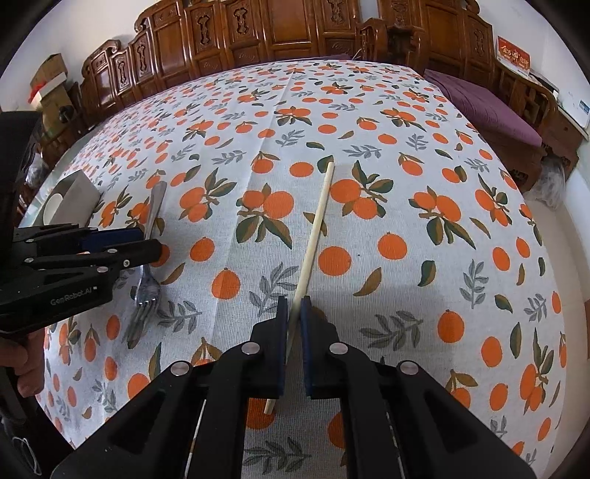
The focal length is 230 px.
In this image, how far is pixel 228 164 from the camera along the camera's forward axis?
213mm

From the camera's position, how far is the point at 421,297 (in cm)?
12.4

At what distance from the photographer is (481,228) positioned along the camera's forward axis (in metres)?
0.141

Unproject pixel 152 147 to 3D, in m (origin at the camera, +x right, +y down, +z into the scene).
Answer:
(-0.217, -0.155, 0.275)

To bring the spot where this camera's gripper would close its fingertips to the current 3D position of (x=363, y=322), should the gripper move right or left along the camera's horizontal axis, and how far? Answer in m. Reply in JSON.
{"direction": "right", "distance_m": 0.039}

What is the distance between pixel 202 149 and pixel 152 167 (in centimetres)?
7.6

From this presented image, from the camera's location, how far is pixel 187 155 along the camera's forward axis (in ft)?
0.786

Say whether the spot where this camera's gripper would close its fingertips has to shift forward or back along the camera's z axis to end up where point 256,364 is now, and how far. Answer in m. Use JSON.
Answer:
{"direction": "back", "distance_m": 0.053}

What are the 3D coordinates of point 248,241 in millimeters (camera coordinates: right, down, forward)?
(-32, -5, 160)

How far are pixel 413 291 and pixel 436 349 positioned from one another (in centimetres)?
4.0

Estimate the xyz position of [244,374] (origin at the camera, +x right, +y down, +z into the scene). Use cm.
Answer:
(-1.7, 4.4, 6.9)

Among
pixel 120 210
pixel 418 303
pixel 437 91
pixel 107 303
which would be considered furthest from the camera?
pixel 437 91

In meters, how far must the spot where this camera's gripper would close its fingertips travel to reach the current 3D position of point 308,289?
0.016

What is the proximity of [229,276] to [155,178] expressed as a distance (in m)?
0.177

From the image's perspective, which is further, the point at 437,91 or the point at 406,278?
the point at 437,91

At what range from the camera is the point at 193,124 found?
0.290 metres

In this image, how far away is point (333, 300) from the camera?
0.131 meters

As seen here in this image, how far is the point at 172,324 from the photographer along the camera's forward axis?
0.133 m

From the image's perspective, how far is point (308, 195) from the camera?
17.7 cm

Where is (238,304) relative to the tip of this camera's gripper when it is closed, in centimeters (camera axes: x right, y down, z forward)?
(-3.5, -0.2, 0.7)

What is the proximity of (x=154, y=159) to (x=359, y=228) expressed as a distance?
27.9cm

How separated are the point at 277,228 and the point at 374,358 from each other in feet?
0.356

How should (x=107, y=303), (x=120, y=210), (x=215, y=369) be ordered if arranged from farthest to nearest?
(x=120, y=210) > (x=107, y=303) > (x=215, y=369)

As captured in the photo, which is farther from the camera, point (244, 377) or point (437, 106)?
point (437, 106)

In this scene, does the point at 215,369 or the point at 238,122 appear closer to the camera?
the point at 215,369

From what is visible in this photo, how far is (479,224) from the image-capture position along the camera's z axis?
14.4 cm

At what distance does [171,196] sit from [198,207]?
0.043 m
